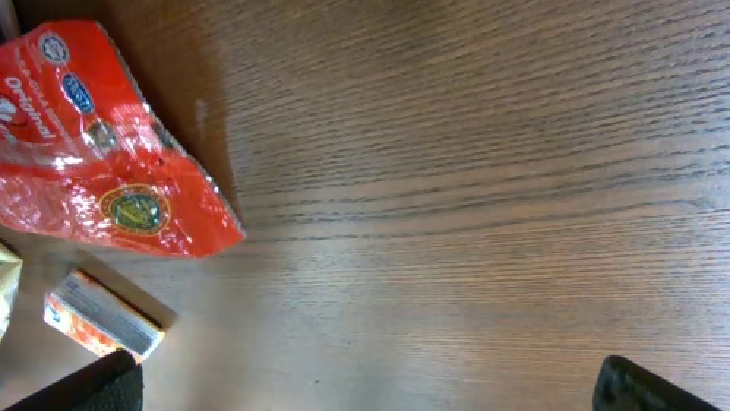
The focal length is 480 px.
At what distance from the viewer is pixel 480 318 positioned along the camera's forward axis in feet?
0.705

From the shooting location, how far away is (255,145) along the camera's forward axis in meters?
0.194

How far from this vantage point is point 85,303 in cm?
31.5

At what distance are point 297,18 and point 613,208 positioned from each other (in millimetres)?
121

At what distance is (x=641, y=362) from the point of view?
0.198 meters

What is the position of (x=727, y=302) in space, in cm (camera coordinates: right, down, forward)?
(12.7, 3.4, 16.5)

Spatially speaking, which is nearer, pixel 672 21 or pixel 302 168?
pixel 672 21

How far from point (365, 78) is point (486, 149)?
47 millimetres

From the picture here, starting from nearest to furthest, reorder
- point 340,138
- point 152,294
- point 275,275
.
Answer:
point 340,138 → point 275,275 → point 152,294

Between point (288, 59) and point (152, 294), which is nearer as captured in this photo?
point (288, 59)

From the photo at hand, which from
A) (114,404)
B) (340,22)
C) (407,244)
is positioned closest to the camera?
(114,404)

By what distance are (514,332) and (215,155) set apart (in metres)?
0.154

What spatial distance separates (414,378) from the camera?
267 millimetres

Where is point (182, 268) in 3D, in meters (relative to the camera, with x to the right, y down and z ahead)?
(-0.106, 0.037, 0.276)

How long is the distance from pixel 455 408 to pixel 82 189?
227 mm

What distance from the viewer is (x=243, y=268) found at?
0.833 ft

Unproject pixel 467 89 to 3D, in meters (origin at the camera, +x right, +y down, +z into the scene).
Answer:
(0.032, -0.036, 0.147)

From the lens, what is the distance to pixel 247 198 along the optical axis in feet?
0.709

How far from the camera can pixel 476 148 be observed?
16.0 centimetres

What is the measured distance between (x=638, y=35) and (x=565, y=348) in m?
0.139

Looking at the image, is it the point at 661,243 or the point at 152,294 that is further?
the point at 152,294

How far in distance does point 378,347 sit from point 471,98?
159 mm

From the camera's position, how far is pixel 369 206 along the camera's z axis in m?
0.194
